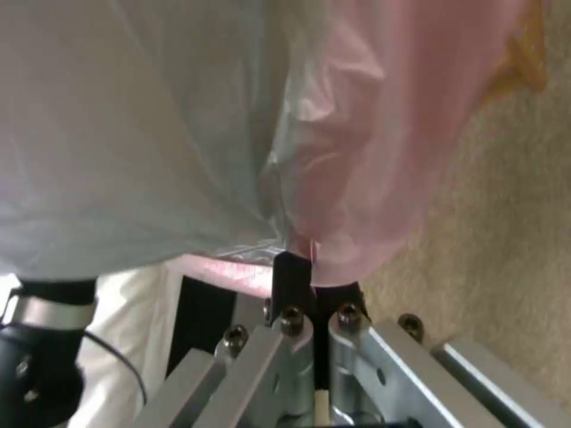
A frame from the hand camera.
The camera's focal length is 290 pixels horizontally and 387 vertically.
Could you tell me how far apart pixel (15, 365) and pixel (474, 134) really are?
around 580 millimetres

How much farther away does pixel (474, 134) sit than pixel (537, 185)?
around 84 millimetres

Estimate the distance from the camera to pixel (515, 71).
around 402 millimetres

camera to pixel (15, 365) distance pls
around 179 millimetres

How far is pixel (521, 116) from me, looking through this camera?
around 417 millimetres

